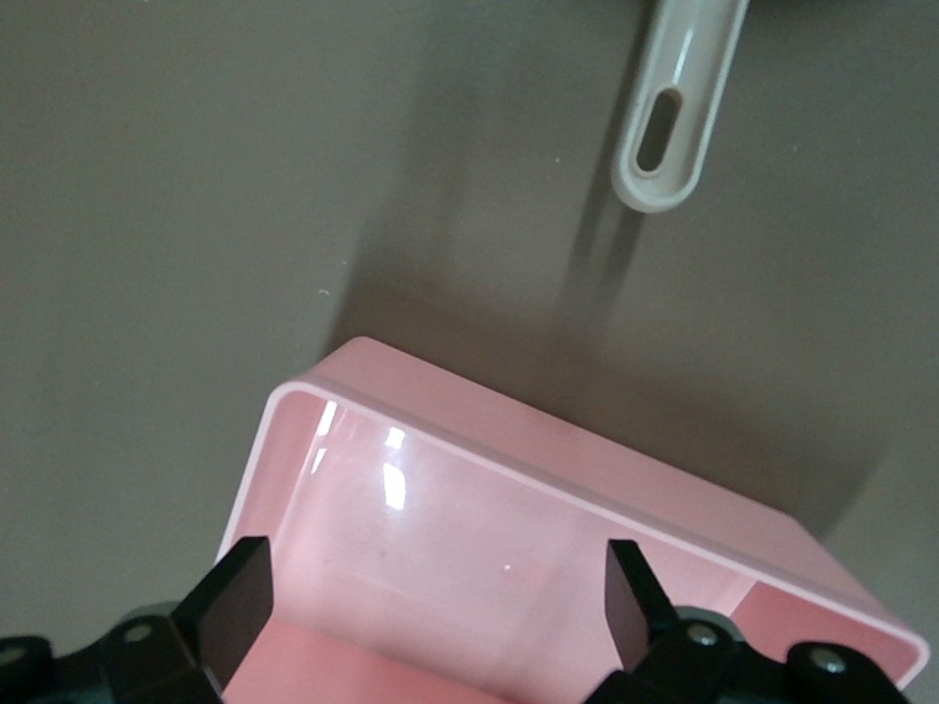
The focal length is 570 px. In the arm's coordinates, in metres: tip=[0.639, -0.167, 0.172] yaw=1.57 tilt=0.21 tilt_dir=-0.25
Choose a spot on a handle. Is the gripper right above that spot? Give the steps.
Handle: at (693, 33)
Where the gripper would land: (461, 439)
Gap right in the picture ≈ 0.090 m
Gap up in the picture ≈ 0.161 m
Picture right, in the arm's axes = (cos(yaw), sin(yaw)) = (cos(1.57), sin(1.57)) = (0.001, 1.000)
Picture up, in the arm's axes = (-sin(yaw), cos(yaw)) = (-1.000, 0.001)
Move = gap right * picture right + gap up * picture up = 0.090 * (0.001, 1.000) + 0.161 * (-1.000, 0.001) = (-0.161, 0.090) m
Target = tip + move = (0.639, -0.167) + (-0.161, 0.090) = (0.478, -0.077) m
Distance to move = sqrt((-0.161)^2 + 0.090^2) = 0.184 m
Lined up (within 0.02 m)? 0.184 >= 0.02, so no
